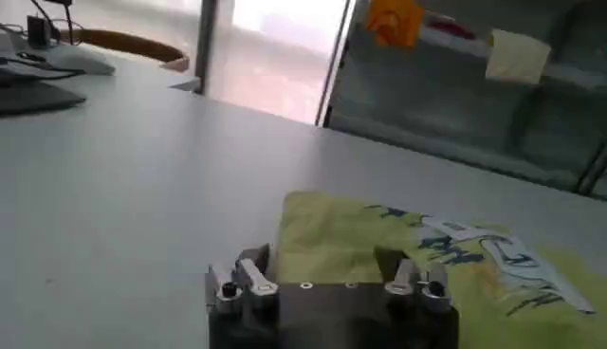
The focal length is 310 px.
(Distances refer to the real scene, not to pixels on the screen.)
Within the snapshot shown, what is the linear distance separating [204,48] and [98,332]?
68.91 inches

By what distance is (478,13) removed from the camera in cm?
136.1

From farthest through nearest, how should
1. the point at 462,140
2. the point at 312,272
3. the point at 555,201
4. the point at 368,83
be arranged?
the point at 368,83 > the point at 462,140 > the point at 555,201 > the point at 312,272

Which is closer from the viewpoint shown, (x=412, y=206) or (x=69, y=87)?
(x=412, y=206)

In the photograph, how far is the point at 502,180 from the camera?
0.604m

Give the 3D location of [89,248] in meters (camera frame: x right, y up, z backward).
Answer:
(-0.131, -0.043, -0.189)

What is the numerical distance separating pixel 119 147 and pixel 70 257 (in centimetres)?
17.7

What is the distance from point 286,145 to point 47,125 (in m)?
0.286

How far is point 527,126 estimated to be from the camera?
55.49 inches

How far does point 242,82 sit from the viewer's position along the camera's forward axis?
5.639 ft

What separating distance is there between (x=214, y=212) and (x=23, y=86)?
33.1 centimetres

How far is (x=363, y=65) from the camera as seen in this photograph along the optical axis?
56.41 inches

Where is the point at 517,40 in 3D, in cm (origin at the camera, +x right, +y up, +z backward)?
(71.8, 46.6, -104.6)

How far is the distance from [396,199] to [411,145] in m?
0.855

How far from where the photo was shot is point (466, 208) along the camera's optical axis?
416 mm

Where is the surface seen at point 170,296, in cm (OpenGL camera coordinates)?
(-7.5, -6.6, -17.3)

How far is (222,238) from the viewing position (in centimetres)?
23.1

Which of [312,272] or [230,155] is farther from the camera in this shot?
[230,155]

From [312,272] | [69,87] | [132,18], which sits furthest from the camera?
[132,18]

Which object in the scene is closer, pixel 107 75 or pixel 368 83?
pixel 107 75

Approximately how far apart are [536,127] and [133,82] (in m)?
1.547

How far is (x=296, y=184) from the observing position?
0.352 m

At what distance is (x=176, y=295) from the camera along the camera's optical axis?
175 millimetres
